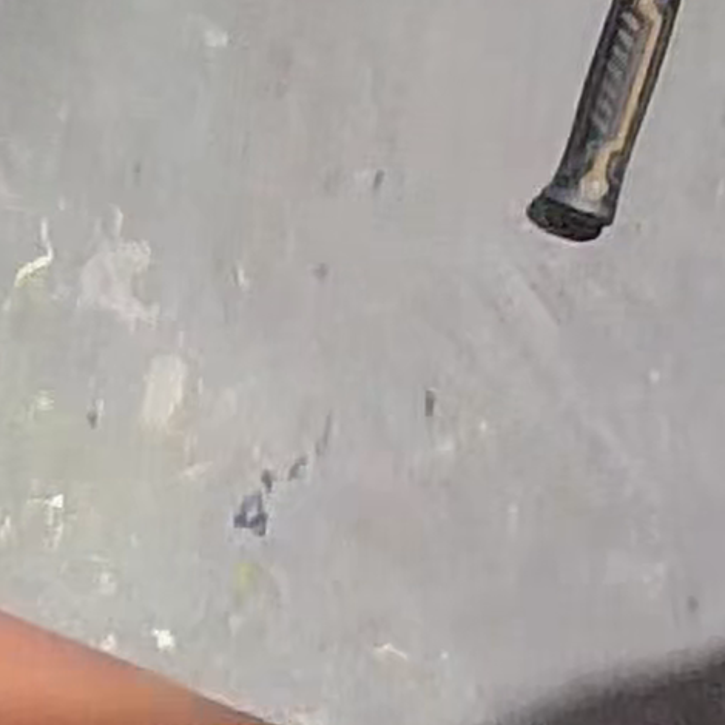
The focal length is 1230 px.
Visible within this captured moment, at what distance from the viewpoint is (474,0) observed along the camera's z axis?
2.067ft

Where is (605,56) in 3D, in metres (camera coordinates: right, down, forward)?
(0.122, -0.154, 0.611)

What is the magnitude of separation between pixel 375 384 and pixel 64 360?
0.559 ft

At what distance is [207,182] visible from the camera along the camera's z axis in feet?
2.15

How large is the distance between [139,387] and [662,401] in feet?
0.90

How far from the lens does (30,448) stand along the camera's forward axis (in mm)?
675

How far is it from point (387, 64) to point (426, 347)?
0.15m

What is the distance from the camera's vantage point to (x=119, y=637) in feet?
2.21

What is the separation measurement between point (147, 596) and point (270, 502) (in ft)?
0.28

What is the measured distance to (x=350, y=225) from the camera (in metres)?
0.64

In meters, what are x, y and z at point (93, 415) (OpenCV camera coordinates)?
(-0.146, 0.029, 0.669)

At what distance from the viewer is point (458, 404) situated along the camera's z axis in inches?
25.29

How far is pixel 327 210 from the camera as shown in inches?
25.44

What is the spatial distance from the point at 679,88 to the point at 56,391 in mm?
363

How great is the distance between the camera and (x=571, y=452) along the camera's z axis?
0.64 m

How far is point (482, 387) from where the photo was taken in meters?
0.64

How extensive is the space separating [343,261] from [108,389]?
0.15 meters

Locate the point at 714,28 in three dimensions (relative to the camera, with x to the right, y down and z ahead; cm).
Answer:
(17.6, -16.6, 60.6)
